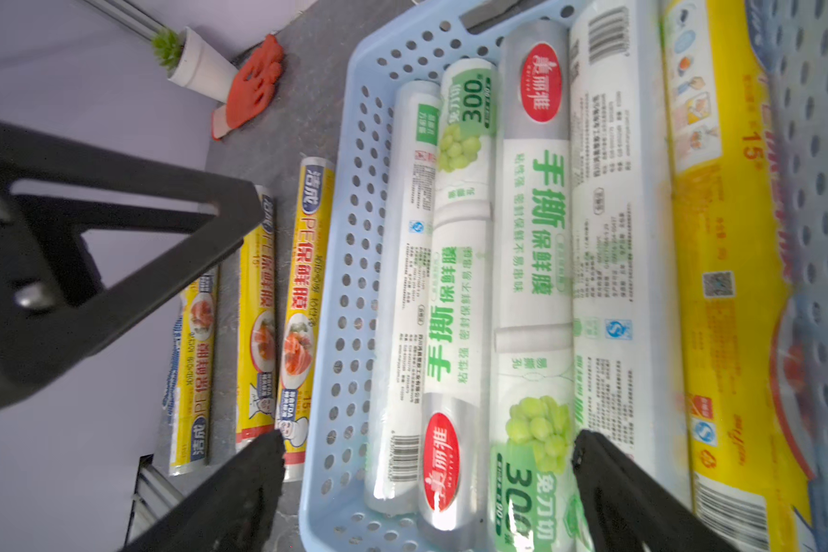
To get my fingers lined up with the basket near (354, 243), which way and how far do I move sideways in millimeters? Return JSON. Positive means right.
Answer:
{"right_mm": -56}
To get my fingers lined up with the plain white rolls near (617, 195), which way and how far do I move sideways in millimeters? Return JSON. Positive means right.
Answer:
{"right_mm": 96}
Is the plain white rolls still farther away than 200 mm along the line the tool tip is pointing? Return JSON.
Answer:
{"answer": false}
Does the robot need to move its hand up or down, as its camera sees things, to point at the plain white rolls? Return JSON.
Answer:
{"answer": "up"}
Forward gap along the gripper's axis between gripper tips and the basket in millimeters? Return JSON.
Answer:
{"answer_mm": 166}
